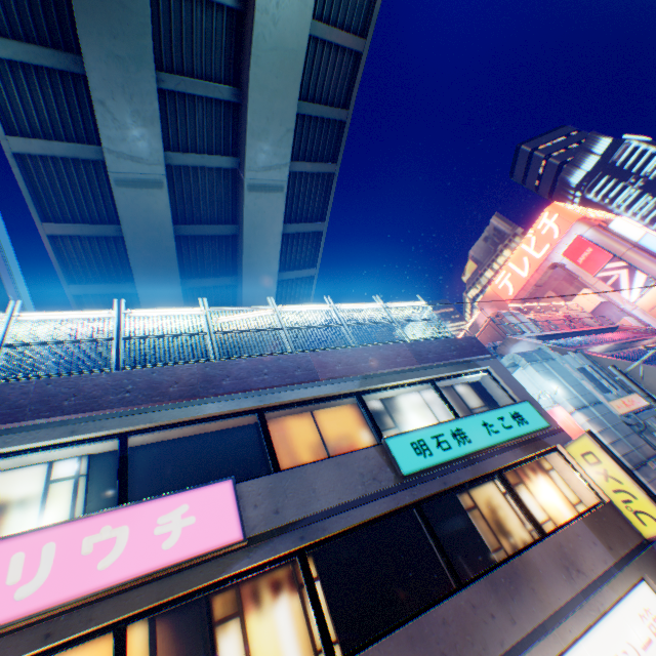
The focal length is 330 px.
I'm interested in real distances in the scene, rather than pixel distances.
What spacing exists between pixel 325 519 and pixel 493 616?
3391 millimetres

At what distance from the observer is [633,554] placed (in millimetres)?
7633

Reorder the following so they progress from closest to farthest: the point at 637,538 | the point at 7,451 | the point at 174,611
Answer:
the point at 174,611 < the point at 7,451 < the point at 637,538

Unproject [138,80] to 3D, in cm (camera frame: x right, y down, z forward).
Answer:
(-673, -881, 1167)

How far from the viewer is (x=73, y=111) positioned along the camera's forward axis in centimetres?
1282

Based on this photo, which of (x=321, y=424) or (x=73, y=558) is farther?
(x=321, y=424)

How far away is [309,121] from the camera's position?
642 inches

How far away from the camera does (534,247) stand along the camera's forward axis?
4216 centimetres

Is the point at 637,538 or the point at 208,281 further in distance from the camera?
the point at 208,281

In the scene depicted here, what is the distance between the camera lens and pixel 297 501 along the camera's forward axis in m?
6.35

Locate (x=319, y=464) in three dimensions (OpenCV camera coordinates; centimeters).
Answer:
(-19, 293, 703)

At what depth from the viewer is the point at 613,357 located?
61.9 feet

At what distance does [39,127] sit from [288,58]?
33.0ft

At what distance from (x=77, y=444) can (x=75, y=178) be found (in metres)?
13.6

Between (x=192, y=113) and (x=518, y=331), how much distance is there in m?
25.3

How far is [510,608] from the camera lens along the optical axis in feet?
19.8

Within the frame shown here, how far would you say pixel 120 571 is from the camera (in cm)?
479

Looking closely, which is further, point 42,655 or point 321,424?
point 321,424

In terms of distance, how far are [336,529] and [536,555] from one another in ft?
14.5

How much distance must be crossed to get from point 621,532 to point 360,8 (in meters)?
20.5

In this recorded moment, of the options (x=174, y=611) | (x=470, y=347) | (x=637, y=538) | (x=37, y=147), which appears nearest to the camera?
(x=174, y=611)

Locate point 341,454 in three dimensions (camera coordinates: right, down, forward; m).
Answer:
(0.31, 2.84, 7.36)

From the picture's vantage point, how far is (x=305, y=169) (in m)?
17.5
